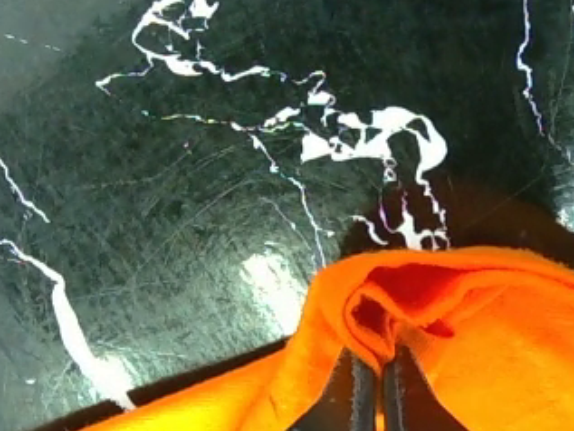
farther of the point at (9, 319) and the point at (473, 80): the point at (9, 319)
measured depth of the point at (8, 58): 16.9 cm
est. distance the point at (9, 319) to the point at (35, 153): 4.5 cm
depth at the point at (35, 153): 17.4 cm
the point at (154, 314) distance to camera: 17.7 cm
